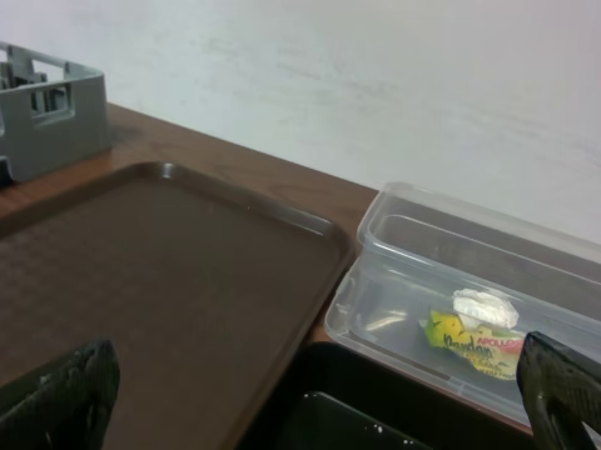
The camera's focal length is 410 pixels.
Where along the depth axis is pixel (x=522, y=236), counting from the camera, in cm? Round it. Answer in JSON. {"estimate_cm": 36}
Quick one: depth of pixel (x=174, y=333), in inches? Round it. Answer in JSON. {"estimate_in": 12}
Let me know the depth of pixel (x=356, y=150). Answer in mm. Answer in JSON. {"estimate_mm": 602}
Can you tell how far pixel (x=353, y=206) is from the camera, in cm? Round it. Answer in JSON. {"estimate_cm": 55}
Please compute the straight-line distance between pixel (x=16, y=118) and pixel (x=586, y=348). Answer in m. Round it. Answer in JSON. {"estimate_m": 0.60}
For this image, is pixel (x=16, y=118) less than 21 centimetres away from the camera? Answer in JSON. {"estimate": false}
